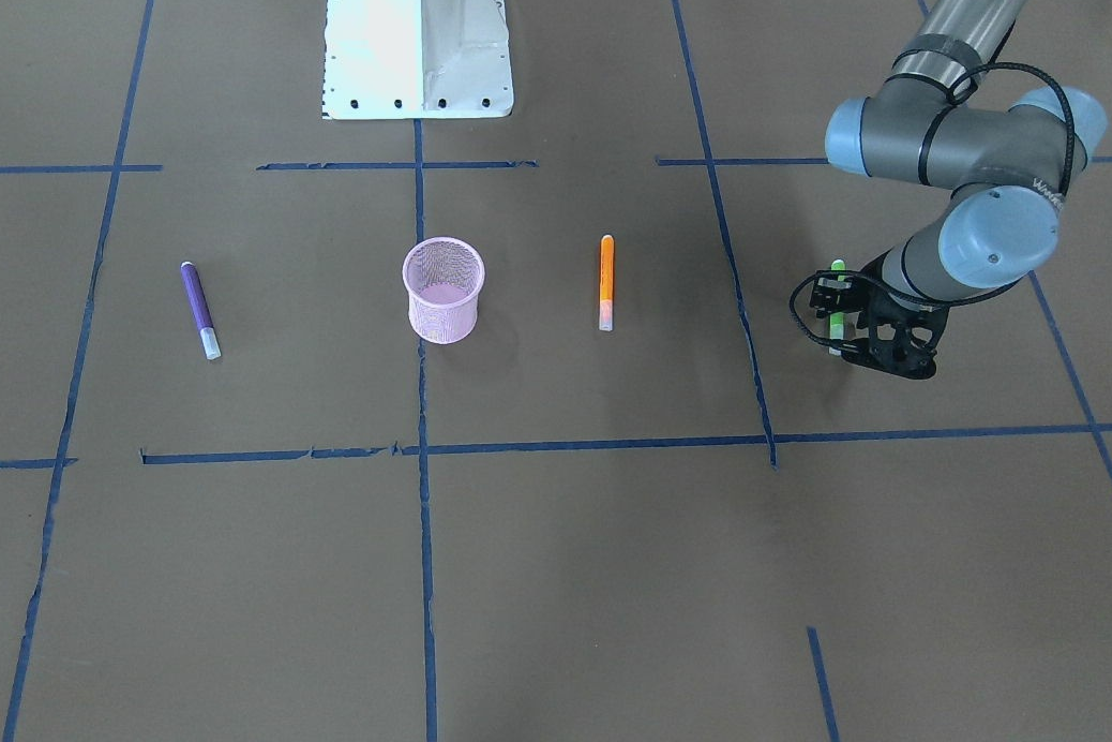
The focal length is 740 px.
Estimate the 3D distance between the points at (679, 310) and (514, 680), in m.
0.48
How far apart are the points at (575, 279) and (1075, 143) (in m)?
0.49
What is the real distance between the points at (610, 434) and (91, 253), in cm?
67.3
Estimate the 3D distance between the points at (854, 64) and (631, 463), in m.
0.74
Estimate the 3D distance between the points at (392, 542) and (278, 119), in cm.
60.1
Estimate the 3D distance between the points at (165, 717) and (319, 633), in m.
0.16
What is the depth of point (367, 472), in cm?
82.1
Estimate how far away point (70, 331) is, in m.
0.88
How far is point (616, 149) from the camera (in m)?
1.02
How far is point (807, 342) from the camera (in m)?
0.92
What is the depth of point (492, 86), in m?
1.05
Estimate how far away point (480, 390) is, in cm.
86.8
